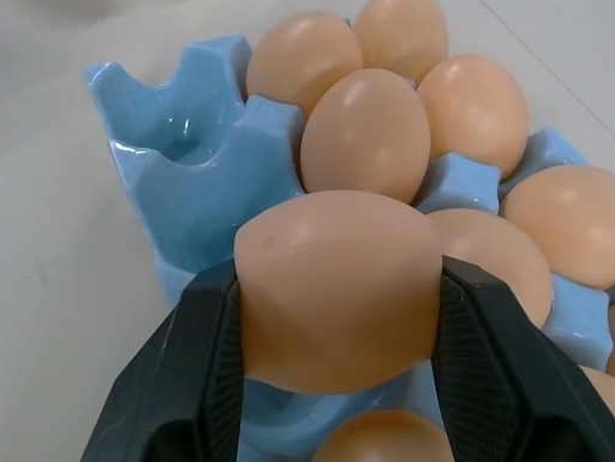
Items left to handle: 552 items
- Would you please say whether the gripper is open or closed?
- The gripper is closed around an egg.
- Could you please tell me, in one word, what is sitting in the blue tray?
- Eggs
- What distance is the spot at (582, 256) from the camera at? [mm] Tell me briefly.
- Estimated at 131 mm.
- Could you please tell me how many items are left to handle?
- There are 552 items left to handle.
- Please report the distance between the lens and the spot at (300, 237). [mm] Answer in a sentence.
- It's 80 mm away.
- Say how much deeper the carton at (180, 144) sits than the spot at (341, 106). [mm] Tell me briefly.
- Estimated 39 mm.
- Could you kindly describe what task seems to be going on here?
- The gripper seems to be moving an egg into or out of a blue tray.
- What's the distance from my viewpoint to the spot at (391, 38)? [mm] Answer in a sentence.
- It's about 177 mm away.
